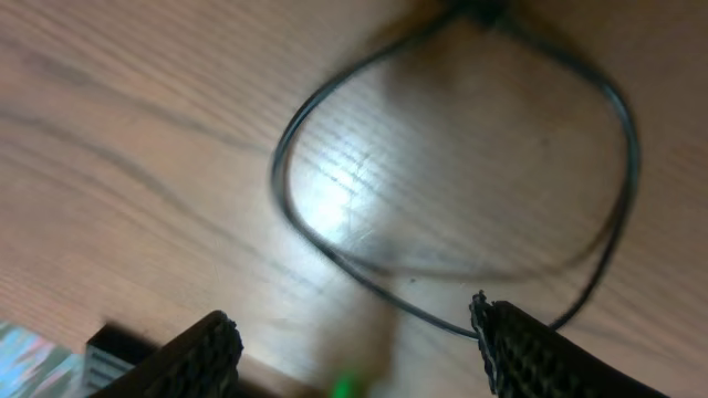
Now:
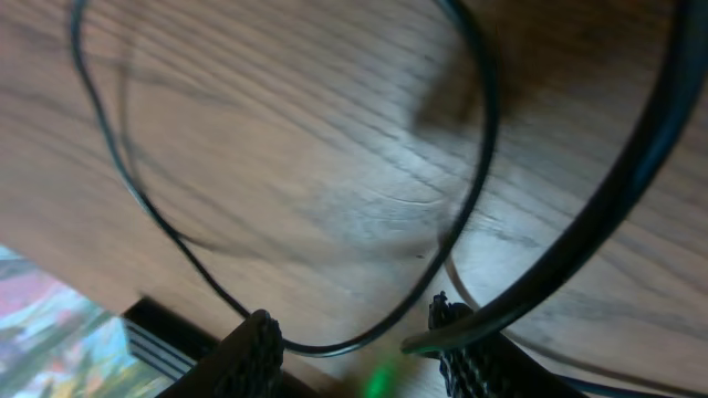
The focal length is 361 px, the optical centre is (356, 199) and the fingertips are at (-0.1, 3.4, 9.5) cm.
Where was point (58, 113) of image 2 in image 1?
[58, 139]
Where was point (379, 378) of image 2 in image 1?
[344, 386]
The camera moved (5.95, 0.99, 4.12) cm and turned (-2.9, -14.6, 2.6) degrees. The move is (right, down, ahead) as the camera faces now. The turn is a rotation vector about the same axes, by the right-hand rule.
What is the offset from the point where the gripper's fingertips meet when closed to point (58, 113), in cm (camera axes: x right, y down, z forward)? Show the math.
Match in image 1: (58, 139)
Lens distortion: small
Without the rotation = (58, 139) rotated by (2.9, 14.6, -2.6) degrees = (184, 140)
Shift in x = 184 - 58 = 126 px
Pixels from centre = 184 - 356 = -172 px
Depth = (focal length · move right - pixels from centre · move ahead) / shift = (361 · 5.95 - (-172) · 4.12) / 126 = (2147.95 - (-708.64)) / 126 = 2856.59 / 126 = 22.7 cm
Right of the camera ≈ -19.1 cm
Down from the camera ≈ -5.5 cm
Offset = (right, down, depth) - fingertips = (-19.1, -5.5, 22.7) - (-0.1, 3.4, 9.5) = (-19.0, -8.9, 13.2) cm
Is that point where the fingertips would close? no
